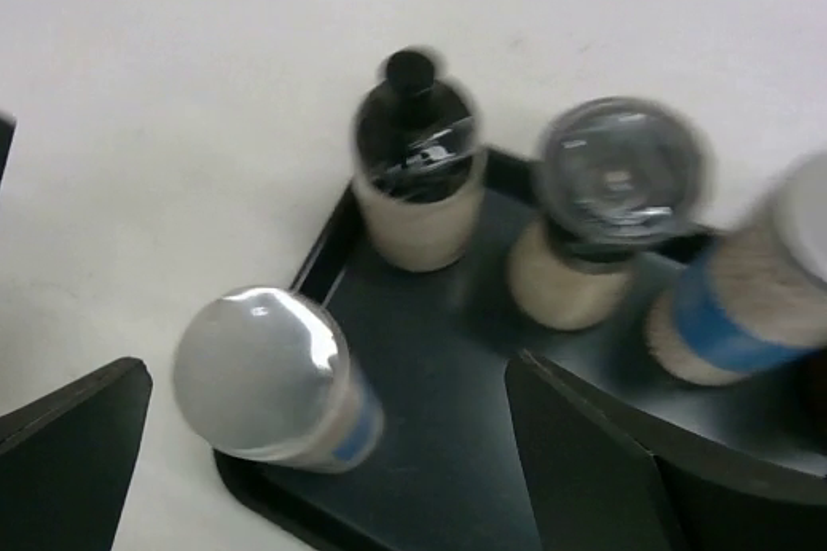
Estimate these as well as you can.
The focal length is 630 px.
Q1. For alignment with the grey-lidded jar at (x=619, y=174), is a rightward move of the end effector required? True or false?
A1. true

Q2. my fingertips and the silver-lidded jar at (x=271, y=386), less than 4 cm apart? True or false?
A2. false

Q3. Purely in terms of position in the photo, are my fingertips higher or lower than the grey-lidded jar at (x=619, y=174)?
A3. lower

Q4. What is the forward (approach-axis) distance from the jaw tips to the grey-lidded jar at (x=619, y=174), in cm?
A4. 10.0

